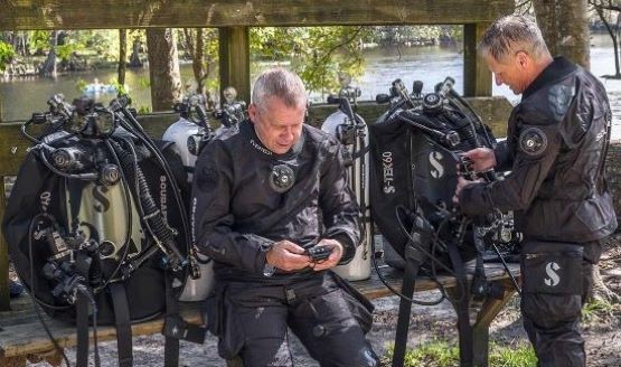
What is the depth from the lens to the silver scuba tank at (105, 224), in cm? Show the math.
Opposite edges: (114, 184), (114, 258)
Actual size across the line of sight: about 26.0 cm
Apparent size = 258 - 184 = 74 px
Focal length: about 910 px
Distance from the camera = focal length * actual size / apparent size = 910 * 26.0 / 74 = 319.7 cm
